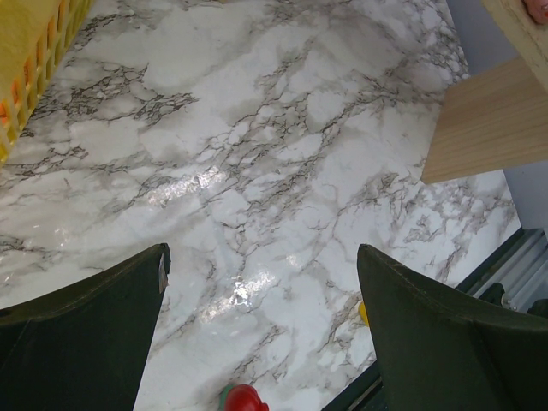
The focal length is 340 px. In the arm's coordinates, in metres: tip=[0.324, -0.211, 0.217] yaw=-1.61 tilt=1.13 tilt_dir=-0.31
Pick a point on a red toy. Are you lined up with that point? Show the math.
Red toy: at (241, 397)
Where the gripper would land if it went straight down: (166, 263)
Offset right in the picture ≈ 0.064 m
Offset up in the picture ≈ -0.120 m
Picture right, in the arm's axes = (cos(yaw), sin(yaw)) = (cos(-1.61), sin(-1.61)) = (-0.039, -0.999)
Picture up, in the arm's axes = (-sin(yaw), cos(yaw)) = (0.999, -0.039)
Move = offset right × picture right + offset up × picture up = 0.064 × (-0.039, -0.999) + (-0.120) × (0.999, -0.039) = (-0.122, -0.059) m
Target = tip + move = (0.324, -0.211) + (-0.122, -0.059) = (0.202, -0.270) m
Length of the move = √((-0.122)² + (-0.059)²) = 0.136 m
Lined up (within 0.02 m)? 0.136 ≥ 0.02, so no
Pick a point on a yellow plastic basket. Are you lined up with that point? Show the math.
Yellow plastic basket: at (38, 29)
Where the gripper would land if it went straight down: (166, 263)
Offset right in the picture ≈ -0.104 m
Offset up in the picture ≈ 0.125 m
Picture right, in the arm's axes = (cos(yaw), sin(yaw)) = (cos(-1.61), sin(-1.61)) = (-0.039, -0.999)
Picture up, in the arm's axes = (-sin(yaw), cos(yaw)) = (0.999, -0.039)
Move = offset right × picture right + offset up × picture up = -0.104 × (-0.039, -0.999) + 0.125 × (0.999, -0.039) = (0.129, 0.099) m
Target = tip + move = (0.324, -0.211) + (0.129, 0.099) = (0.453, -0.112) m
Length of the move = √(0.129² + 0.099²) = 0.163 m
Lined up (within 0.02 m)? 0.163 ≥ 0.02, so no
